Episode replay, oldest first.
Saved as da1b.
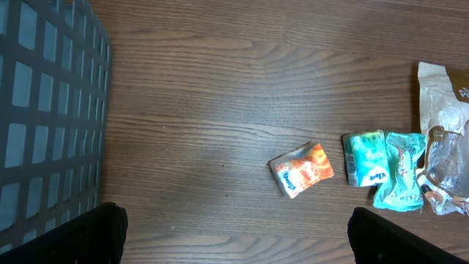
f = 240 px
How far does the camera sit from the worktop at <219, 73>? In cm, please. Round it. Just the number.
34
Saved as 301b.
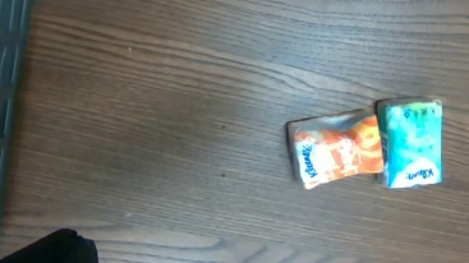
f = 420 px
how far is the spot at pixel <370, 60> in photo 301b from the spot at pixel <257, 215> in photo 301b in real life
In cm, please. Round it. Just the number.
17
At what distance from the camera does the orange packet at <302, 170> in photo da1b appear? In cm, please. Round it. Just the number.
32
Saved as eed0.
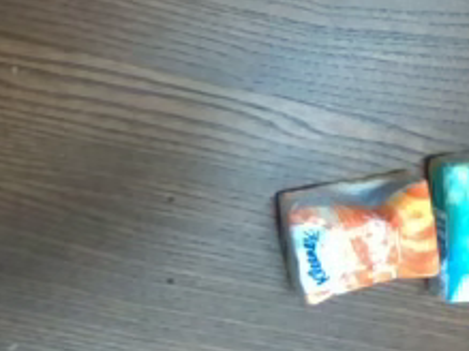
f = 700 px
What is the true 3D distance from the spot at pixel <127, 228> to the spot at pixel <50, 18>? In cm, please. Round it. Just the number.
11
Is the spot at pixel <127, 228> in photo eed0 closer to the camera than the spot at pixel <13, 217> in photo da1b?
no
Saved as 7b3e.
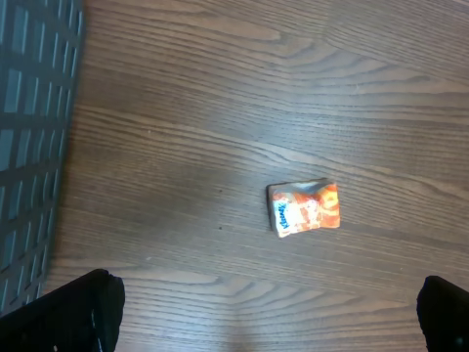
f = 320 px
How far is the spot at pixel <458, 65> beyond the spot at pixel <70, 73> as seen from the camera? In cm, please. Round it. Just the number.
5
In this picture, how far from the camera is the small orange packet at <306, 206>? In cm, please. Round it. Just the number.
33
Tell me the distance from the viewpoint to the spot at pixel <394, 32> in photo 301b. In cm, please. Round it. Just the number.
35
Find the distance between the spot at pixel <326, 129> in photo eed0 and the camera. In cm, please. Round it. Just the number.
36
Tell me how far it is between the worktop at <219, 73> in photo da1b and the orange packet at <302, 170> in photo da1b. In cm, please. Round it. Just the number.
18
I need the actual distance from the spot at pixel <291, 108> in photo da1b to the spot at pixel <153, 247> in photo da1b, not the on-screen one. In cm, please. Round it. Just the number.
28
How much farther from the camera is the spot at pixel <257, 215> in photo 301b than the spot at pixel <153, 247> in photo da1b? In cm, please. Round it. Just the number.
5
